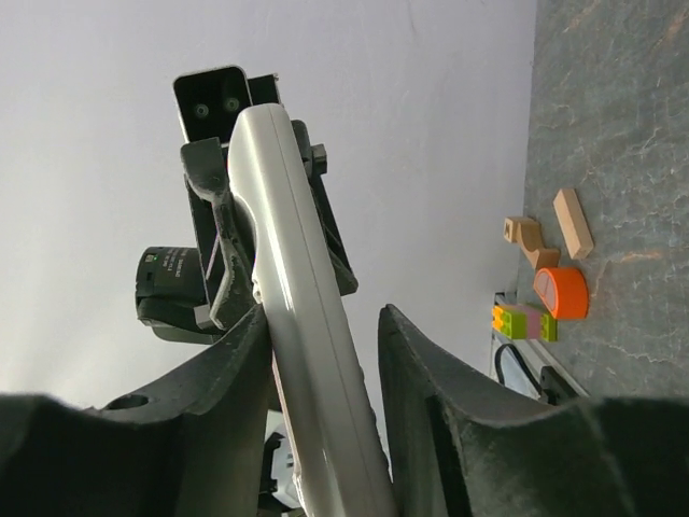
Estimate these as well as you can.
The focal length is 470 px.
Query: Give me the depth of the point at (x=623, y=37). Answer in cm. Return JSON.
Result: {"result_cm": 40.5}
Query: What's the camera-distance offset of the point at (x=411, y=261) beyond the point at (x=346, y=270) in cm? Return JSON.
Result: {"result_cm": 55.5}
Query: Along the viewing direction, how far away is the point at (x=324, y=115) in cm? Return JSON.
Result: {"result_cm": 69.2}
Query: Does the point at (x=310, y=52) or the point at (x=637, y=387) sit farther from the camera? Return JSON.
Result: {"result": "point at (x=310, y=52)"}
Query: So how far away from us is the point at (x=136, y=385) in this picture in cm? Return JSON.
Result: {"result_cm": 81.7}
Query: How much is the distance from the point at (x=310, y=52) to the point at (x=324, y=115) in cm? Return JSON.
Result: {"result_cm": 9.0}
